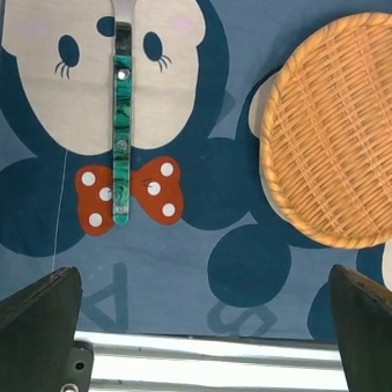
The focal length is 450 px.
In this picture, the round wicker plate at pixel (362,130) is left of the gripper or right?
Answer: I'm going with right.
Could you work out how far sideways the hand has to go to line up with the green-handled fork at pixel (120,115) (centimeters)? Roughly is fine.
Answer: That's 6 cm to the left.
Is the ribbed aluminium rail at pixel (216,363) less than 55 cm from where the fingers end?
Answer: Yes.
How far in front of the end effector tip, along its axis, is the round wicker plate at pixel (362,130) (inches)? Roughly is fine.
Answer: Roughly 8 in.
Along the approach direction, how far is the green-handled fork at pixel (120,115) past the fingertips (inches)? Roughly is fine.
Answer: Roughly 7 in.
